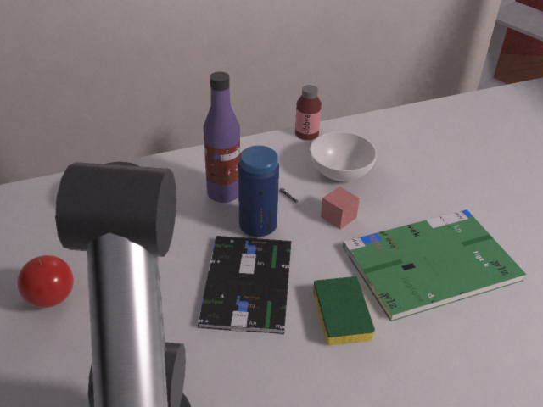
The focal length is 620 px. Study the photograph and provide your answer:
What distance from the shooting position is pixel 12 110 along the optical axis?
53.69 inches

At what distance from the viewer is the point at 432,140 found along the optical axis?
4.072 ft

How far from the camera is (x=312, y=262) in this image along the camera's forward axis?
0.979 metres

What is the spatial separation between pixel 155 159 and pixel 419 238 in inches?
20.01

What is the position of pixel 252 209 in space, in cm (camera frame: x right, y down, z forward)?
(-3.0, 0.9, 97.3)

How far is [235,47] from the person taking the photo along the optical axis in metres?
1.465

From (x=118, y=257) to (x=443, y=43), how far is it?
139.2cm

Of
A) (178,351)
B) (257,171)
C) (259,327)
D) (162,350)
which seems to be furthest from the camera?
(257,171)

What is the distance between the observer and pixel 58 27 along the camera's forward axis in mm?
1287

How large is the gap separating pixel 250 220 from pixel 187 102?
2.008 ft

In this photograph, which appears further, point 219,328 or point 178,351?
point 219,328

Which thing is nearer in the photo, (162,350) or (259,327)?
(162,350)

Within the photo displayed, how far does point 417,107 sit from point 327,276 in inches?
21.48

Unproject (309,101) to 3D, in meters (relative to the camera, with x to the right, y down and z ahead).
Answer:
(0.072, -0.195, 1.181)

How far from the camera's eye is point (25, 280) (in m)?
0.859

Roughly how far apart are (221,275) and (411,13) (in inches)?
38.49

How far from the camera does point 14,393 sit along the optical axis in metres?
0.794

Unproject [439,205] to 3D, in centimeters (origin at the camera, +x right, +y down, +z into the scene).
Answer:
(29.5, 0.4, 109.0)

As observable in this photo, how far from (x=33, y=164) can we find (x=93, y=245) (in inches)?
40.46

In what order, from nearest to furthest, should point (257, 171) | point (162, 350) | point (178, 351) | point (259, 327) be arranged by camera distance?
point (162, 350) < point (178, 351) < point (259, 327) < point (257, 171)

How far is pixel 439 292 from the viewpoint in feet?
3.011

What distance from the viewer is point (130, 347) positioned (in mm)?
514
